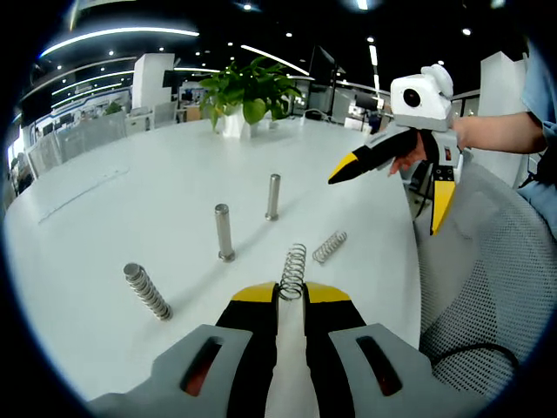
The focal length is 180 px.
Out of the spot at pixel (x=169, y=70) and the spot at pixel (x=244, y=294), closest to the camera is the spot at pixel (x=244, y=294).
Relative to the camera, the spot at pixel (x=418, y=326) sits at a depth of 11.1 cm.
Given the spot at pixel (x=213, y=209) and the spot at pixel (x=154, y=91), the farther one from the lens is the spot at pixel (x=154, y=91).
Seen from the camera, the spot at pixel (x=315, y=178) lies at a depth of 36.7 cm.
